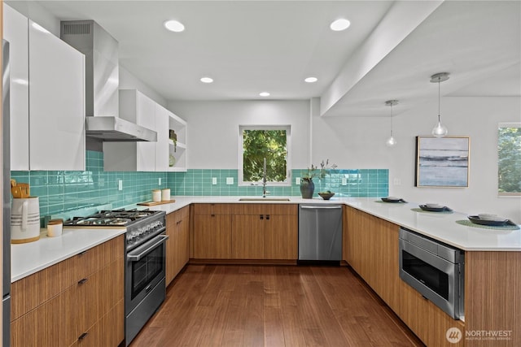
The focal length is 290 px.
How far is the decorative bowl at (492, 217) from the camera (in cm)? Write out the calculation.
Edges: (478, 216), (504, 217)
Physical size ≈ 19.1 cm
Size in pixels = √((504 − 478)² + (217 − 216)²) = 26 px
Distance from the camera = focal length × physical size ÷ size in pixels = 290 × 19.1 ÷ 26 = 213.0 cm
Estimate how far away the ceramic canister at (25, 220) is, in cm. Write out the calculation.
Edges: (24, 198), (24, 243)
Physical size ≈ 25.9 cm
Size in pixels = 243 − 198 = 45 px
Distance from the camera = focal length × physical size ÷ size in pixels = 290 × 25.9 ÷ 45 = 166.9 cm
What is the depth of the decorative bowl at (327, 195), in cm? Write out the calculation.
Edges: (319, 195), (334, 193)
Physical size ≈ 22.1 cm
Size in pixels = √((334 − 319)² + (195 − 193)²) = 15 px
Distance from the camera = focal length × physical size ÷ size in pixels = 290 × 22.1 ÷ 15 = 427.3 cm
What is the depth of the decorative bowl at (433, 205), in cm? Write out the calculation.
Edges: (424, 205), (443, 206)
Physical size ≈ 17.5 cm
Size in pixels = √((443 − 424)² + (206 − 205)²) = 19 px
Distance from the camera = focal length × physical size ÷ size in pixels = 290 × 17.5 ÷ 19 = 267.1 cm
